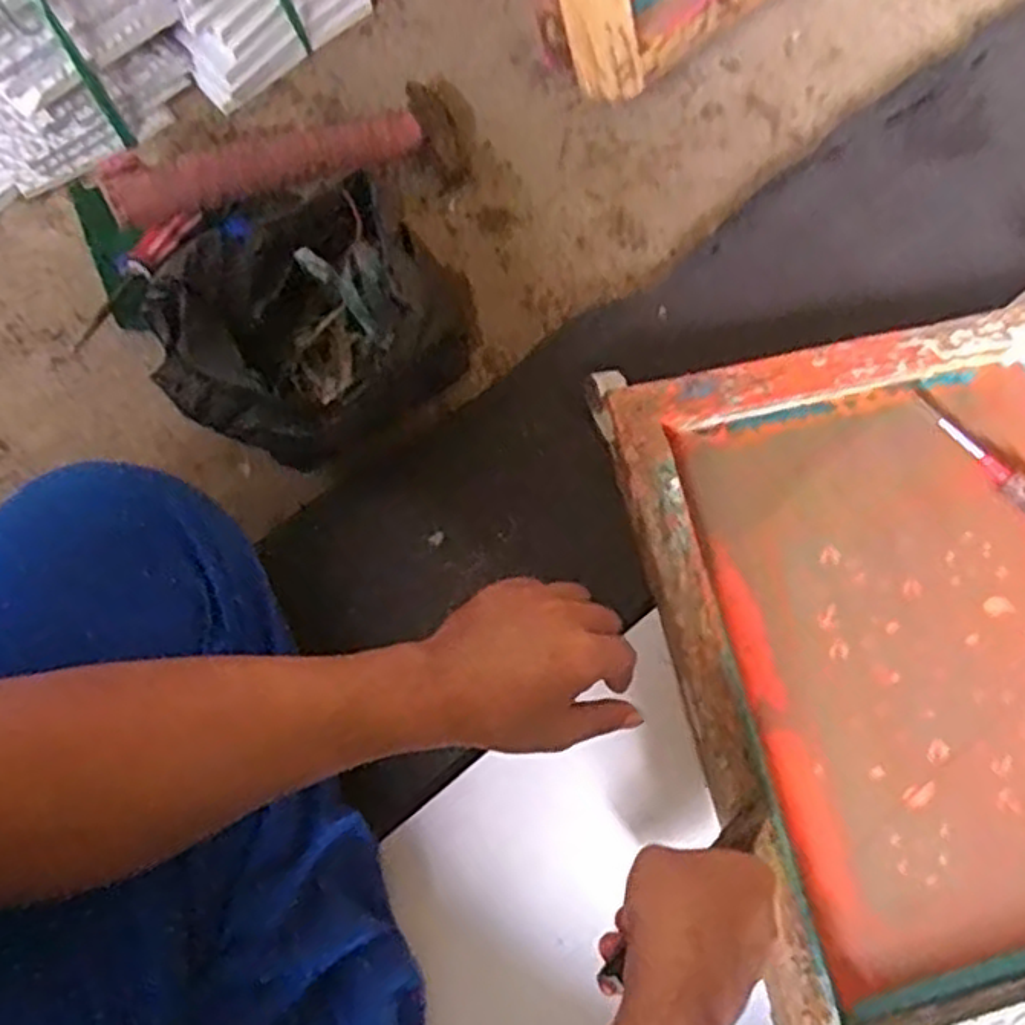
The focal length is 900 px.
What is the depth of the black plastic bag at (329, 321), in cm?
62.9
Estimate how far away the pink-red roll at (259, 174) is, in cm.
67.4
